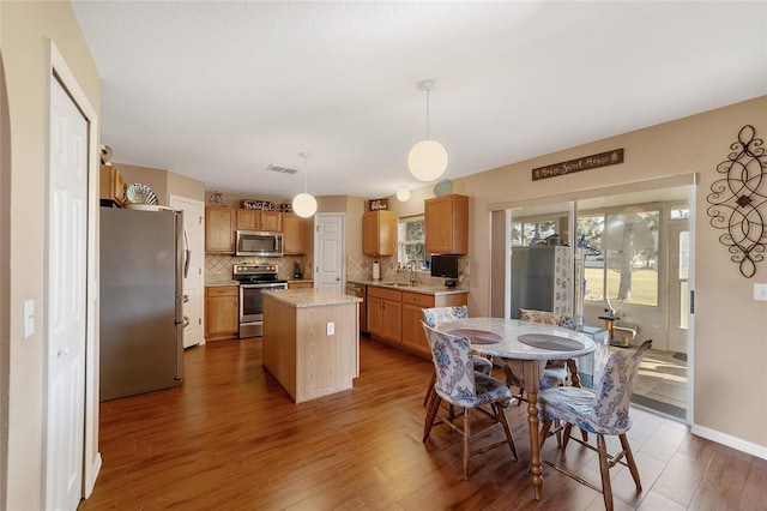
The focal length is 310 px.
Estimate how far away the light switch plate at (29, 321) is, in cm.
107.0
